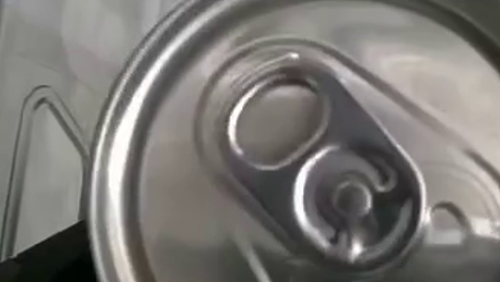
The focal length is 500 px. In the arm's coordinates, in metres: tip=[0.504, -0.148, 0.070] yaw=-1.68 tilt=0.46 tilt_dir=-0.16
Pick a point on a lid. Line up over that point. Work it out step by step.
Lid: pixel (343, 177)
Spot straight below the gripper: (308, 213)
Error right in the picture: about -0.001 m
Error up in the picture: about 0.008 m
Picture right, in the arm's axes = (cos(yaw), sin(yaw)) = (cos(-1.68), sin(-1.68)) = (-0.109, -0.994)
Picture up, in the arm's axes = (-sin(yaw), cos(yaw)) = (0.994, -0.109)
Move = error right * picture right + error up * picture up = -0.001 * (-0.109, -0.994) + 0.008 * (0.994, -0.109) = (0.008, 0.000) m
Target = tip + move = (0.504, -0.148) + (0.008, 0.000) = (0.512, -0.148) m
Distance to move = sqrt(0.008^2 + 0.000^2) = 0.008 m
Lined up already (within 0.02 m)? 0.008 < 0.02, so yes
